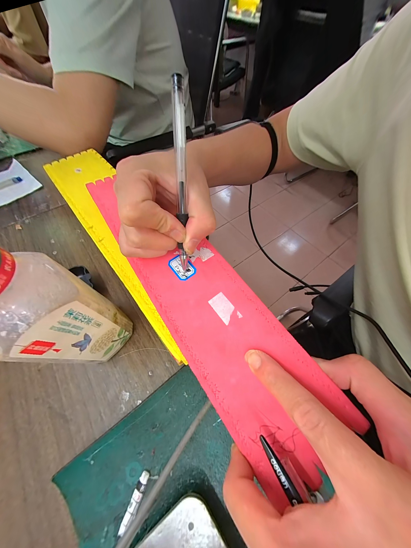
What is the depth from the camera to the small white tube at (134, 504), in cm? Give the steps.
Edge pixels: (146, 470), (119, 538)
Physical span across the line of sight ≈ 6.3 cm
Apparent span = √((146 − 119)² + (538 − 470)²) = 73 px
Focal length ≈ 180 px
Distance from the camera = focal length × physical span / apparent span = 180 × 6.3 / 73 = 15.5 cm
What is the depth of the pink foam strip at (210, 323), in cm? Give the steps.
Edge pixels: (95, 181), (288, 504)
Physical span across the line of sight ≈ 36.3 cm
Apparent span = √((288 − 95)² + (504 − 181)²) = 376 px
Distance from the camera = focal length × physical span / apparent span = 180 × 36.3 / 376 = 17.4 cm
